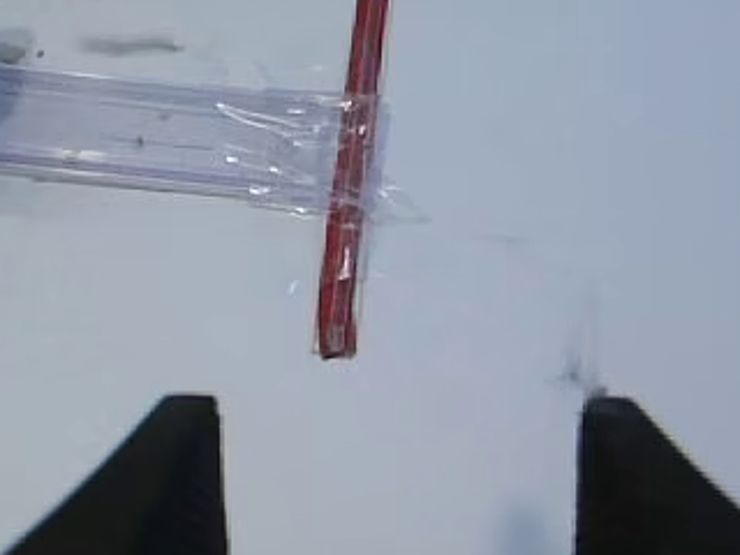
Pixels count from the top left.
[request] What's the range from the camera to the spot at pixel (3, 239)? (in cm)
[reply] The depth is 33cm.
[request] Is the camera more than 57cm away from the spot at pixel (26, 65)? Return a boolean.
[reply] false
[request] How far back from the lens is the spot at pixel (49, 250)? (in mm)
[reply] Maybe 327mm.
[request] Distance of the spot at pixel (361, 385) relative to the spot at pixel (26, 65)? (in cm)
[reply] Best guess: 15cm.
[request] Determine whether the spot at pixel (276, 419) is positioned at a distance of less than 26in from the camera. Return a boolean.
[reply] true
